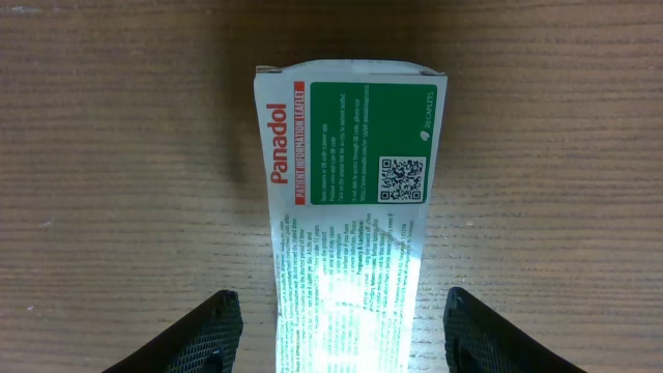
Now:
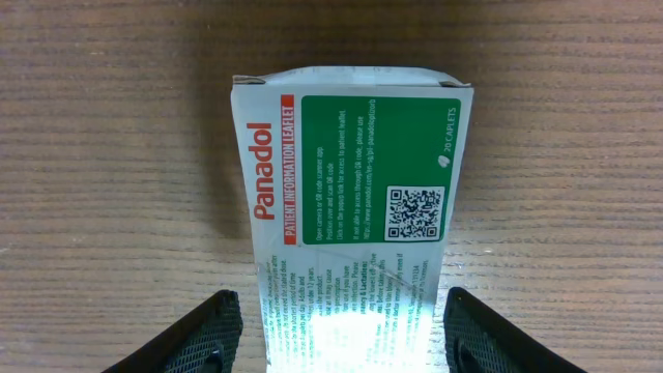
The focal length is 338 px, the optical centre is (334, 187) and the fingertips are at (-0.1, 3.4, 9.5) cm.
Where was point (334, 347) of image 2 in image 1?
[335, 296]
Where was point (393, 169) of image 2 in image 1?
[384, 142]
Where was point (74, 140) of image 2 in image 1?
[113, 127]
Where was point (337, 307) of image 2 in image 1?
[338, 260]
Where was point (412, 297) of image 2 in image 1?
[401, 252]
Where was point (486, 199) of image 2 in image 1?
[466, 177]
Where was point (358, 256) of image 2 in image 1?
[356, 215]
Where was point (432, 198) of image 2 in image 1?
[416, 166]
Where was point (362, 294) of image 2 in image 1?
[359, 248]
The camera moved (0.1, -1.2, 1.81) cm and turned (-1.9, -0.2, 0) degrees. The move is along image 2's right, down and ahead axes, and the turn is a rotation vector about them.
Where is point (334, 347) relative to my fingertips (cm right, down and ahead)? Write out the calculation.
Same point in image 1: (335, 296)
Lens distortion: small
Corrected for the turn = (335, 296) rotated by (1.9, 0.2, 0) degrees = (336, 284)
Shift in y = 284 − 347 = -63 px
Pixels from centre = 284 − 187 = 97 px
Depth = (focal length × move down − pixels from centre × move ahead) / shift = (338 × (-1.2) − 97 × 1.81) / (-63) = (-405.6 − 175.57) / (-63) = -581.17 / (-63) = 9.2 cm
Right of the camera = (x − centre x) × depth / focal length = (334 − 334) × 9.2 / 338 = 0.0 cm
Down from the camera = (y − centre y) × depth / focal length = (347 − 187) × 9.2 / 338 = 4.4 cm
From the fingertips = (right, down, depth) − fingertips = (0.0, 4.4, 9.2) − (-0.1, 3.4, 9.5) = (0.1, 1.0, -0.3) cm
Would the fingertips close on that exact spot? yes
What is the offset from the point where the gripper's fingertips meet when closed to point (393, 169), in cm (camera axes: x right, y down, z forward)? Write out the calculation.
Same point in image 1: (384, 142)
Lens distortion: small
Corrected for the turn = (384, 142) rotated by (1.9, 0.2, 0) degrees = (385, 131)
Shift in y = 131 − 169 = -38 px
Pixels from centre = 131 − 187 = -56 px
Depth = (focal length × move down − pixels from centre × move ahead) / shift = (338 × (-1.2) − (-56) × 1.81) / (-38) = (-405.6 − (-101.36)) / (-38) = -304.24 / (-38) = 8.0 cm
Right of the camera = (x − centre x) × depth / focal length = (393 − 334) × 8.0 / 338 = 1.4 cm
Down from the camera = (y − centre y) × depth / focal length = (169 − 187) × 8.0 / 338 = -0.4 cm
From the fingertips = (right, down, depth) − fingertips = (1.4, -0.4, 8.0) − (-0.1, 3.4, 9.5) = (1.5, -3.8, -1.5) cm
Would the fingertips close on that exact spot? no
